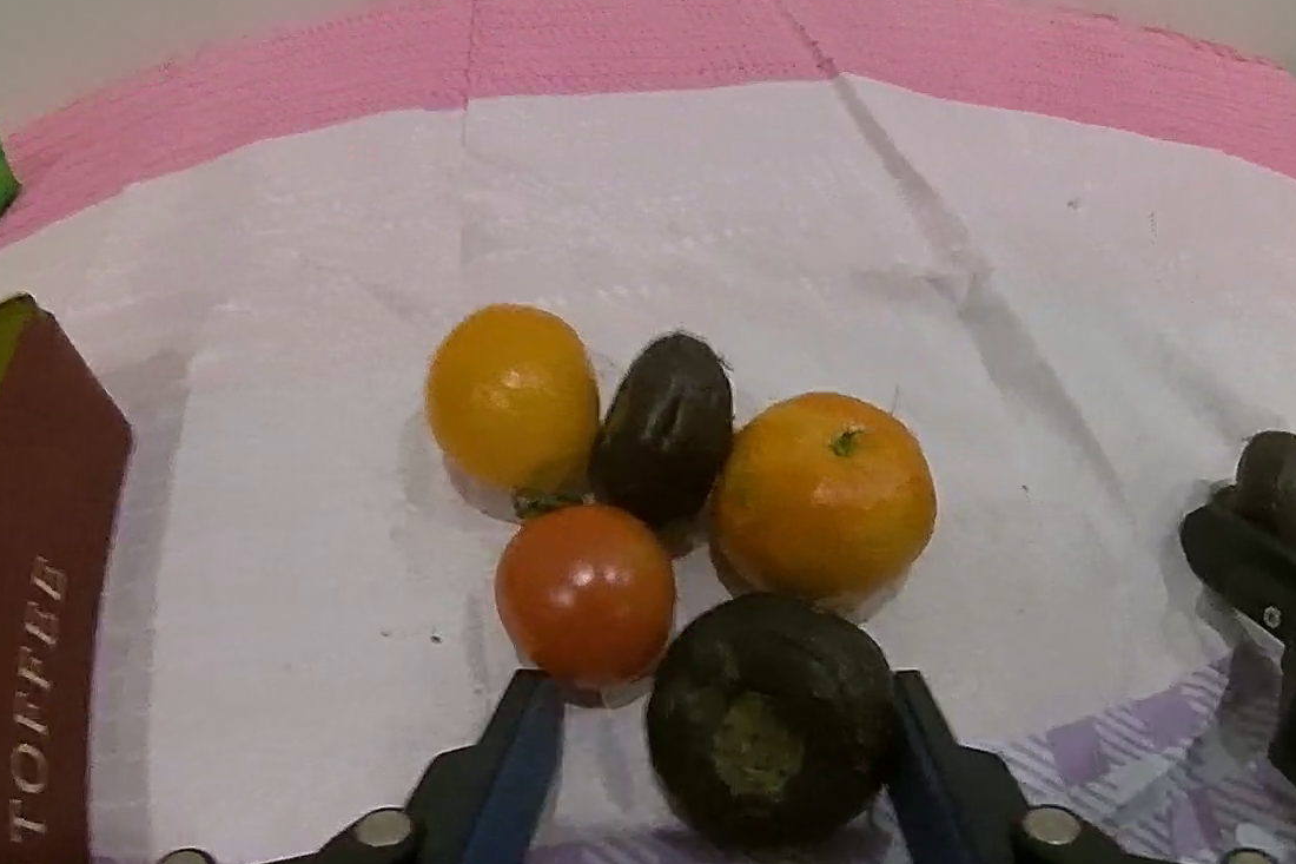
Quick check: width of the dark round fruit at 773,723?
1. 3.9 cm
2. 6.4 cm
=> 1.
